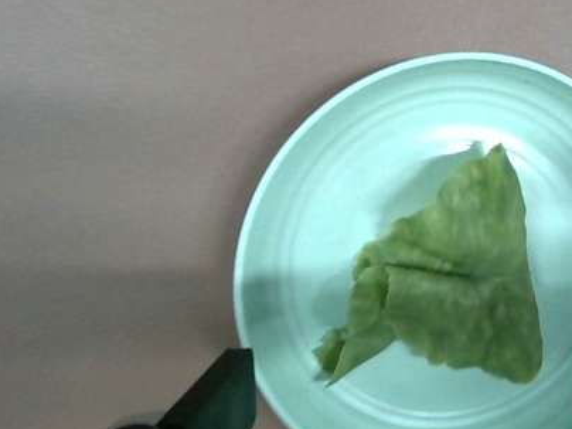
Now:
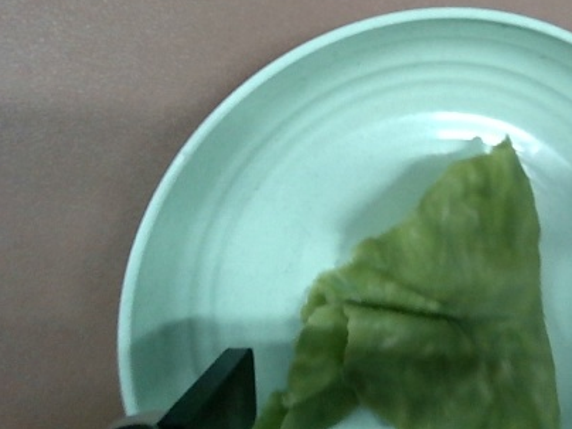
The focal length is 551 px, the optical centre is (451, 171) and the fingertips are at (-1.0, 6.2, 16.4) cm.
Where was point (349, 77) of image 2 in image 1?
[384, 101]
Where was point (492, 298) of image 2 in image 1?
[490, 259]
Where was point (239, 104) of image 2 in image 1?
[311, 127]
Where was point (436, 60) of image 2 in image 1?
[447, 86]
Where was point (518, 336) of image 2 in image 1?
[510, 287]
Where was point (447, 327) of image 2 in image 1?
[458, 281]
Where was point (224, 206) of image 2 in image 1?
[297, 196]
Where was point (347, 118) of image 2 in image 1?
[383, 130]
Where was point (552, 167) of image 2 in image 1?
[536, 160]
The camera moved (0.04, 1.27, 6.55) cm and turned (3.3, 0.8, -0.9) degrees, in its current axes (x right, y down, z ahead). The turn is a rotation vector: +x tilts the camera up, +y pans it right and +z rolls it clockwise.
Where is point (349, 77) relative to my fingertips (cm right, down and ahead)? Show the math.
Match in image 1: (384, 101)
Lens distortion: small
Without the rotation = (384, 101) rotated by (-3.3, -0.8, 0.9) degrees = (377, 132)
Disparity in y = 132 - 77 = 55 px
Pixels from centre = 132 - 171 = -39 px
Depth = (focal length * move down - pixels from centre * move ahead) / disparity = (551 * 1.27 - (-39) * 6.55) / 55 = (699.77 - (-255.45)) / 55 = 955.22 / 55 = 17.4 cm
Right of the camera = (x - centre x) * depth / focal length = (349 - 451) * 17.4 / 551 = -3.2 cm
Down from the camera = (y - centre y) * depth / focal length = (77 - 171) * 17.4 / 551 = -3.0 cm
From the fingertips = (right, down, depth) - fingertips = (-3.2, -3.0, 17.4) - (-1.0, 6.2, 16.4) = (-2.2, -9.2, 1.0) cm
Between the fingers? no
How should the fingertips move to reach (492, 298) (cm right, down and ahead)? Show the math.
Match in image 1: (490, 259)
Lens distortion: small, but there's too little parallax to triangulate reliably
Depth by eye ≈ 17.9 cm
Right of the camera = (x - centre x) * depth / focal length = (492 - 451) * 17.9 / 551 = 1.3 cm
Down from the camera = (y - centre y) * depth / focal length = (298 - 171) * 17.9 / 551 = 4.1 cm
From the fingertips = (right, down, depth) - fingertips = (1.3, 4.1, 17.9) - (-1.0, 6.2, 16.4) = (2.3, -2.1, 1.5) cm
Between the fingers? no
